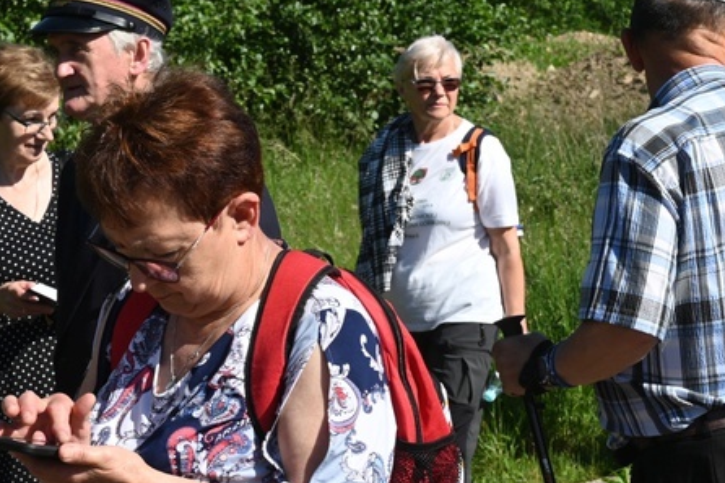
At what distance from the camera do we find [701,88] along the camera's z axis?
3.22 metres

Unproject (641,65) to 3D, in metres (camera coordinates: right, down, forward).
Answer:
(0.64, -0.40, 3.40)

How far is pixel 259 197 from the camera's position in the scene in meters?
2.46

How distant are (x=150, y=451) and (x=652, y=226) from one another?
4.11ft

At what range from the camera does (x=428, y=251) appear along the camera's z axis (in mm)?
5550

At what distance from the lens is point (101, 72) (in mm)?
3616

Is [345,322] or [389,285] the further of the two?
[389,285]

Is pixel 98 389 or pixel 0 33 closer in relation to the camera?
pixel 98 389

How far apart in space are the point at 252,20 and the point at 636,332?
33.5 feet

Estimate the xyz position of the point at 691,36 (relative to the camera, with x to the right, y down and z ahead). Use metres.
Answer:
(0.72, -0.45, 3.26)

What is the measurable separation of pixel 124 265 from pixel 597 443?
488cm

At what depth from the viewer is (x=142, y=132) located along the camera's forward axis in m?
2.36

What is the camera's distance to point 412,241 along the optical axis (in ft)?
18.3

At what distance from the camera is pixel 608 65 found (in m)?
22.7

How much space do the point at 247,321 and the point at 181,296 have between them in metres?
0.12

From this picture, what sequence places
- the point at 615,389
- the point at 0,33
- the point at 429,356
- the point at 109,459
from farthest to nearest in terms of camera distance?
the point at 0,33, the point at 429,356, the point at 615,389, the point at 109,459

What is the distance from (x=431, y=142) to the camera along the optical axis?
5672 millimetres

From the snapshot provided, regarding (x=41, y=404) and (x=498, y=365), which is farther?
(x=498, y=365)

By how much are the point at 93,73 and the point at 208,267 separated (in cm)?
138

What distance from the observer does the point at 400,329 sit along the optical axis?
8.26ft

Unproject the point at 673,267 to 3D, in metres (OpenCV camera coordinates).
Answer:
(0.66, 0.06, 3.11)

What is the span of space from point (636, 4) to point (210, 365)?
1.49 m

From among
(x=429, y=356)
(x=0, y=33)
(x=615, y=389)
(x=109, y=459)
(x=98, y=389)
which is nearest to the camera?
(x=109, y=459)
